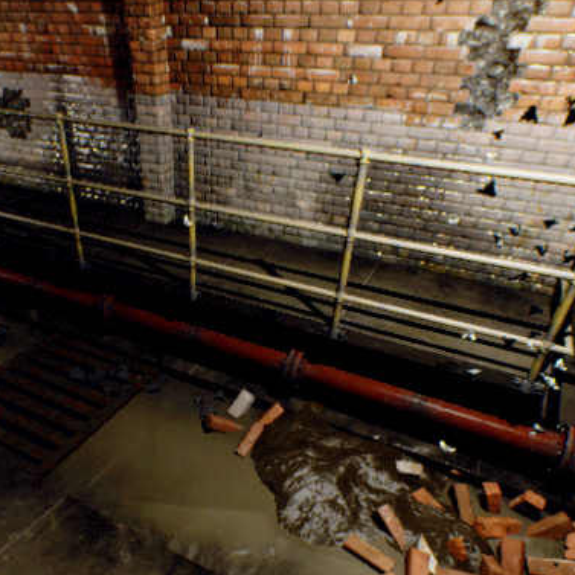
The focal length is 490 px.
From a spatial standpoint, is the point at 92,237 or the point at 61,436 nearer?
the point at 61,436

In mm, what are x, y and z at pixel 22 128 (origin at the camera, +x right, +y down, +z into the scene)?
(-3295, -1933, 5935)

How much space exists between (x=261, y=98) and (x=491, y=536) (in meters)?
4.04

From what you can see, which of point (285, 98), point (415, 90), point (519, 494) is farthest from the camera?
point (285, 98)

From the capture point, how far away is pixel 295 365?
402 centimetres

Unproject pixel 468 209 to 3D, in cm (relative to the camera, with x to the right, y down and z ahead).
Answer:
(147, -60, 453)

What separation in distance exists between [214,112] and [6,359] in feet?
10.6

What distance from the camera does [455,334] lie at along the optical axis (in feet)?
12.6

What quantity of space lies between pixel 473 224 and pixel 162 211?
3081 millimetres

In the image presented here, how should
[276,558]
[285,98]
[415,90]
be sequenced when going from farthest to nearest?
1. [285,98]
2. [415,90]
3. [276,558]

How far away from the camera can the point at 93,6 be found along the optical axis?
16.4 feet

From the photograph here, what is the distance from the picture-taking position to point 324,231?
351 centimetres

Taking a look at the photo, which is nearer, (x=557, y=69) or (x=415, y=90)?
(x=557, y=69)

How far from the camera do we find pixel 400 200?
4696 millimetres

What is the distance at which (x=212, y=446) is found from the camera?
3818 mm

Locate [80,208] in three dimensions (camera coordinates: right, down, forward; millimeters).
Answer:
(-2541, -944, 5816)

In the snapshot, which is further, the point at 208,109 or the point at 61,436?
the point at 208,109

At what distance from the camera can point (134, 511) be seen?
10.3 ft

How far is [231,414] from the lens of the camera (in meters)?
4.20

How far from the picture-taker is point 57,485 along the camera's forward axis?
3.25m

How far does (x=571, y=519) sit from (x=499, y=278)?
2004mm

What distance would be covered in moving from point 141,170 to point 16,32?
2000mm

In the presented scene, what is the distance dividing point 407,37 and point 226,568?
4.06 meters
